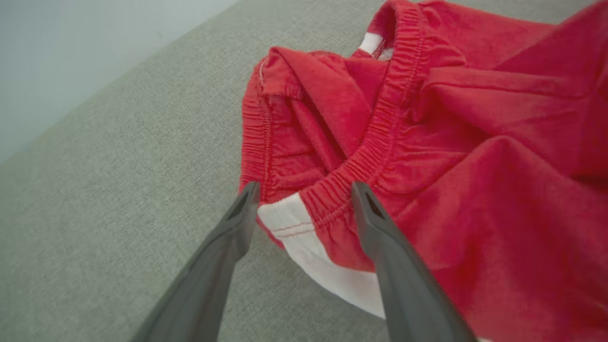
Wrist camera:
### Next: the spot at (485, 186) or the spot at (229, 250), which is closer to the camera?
the spot at (229, 250)

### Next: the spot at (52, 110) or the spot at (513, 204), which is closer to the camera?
the spot at (513, 204)

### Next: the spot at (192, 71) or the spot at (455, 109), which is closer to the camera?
the spot at (455, 109)

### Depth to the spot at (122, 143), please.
163 mm

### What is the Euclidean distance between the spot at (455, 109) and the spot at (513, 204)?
53 mm

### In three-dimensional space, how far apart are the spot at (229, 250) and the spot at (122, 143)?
144 mm

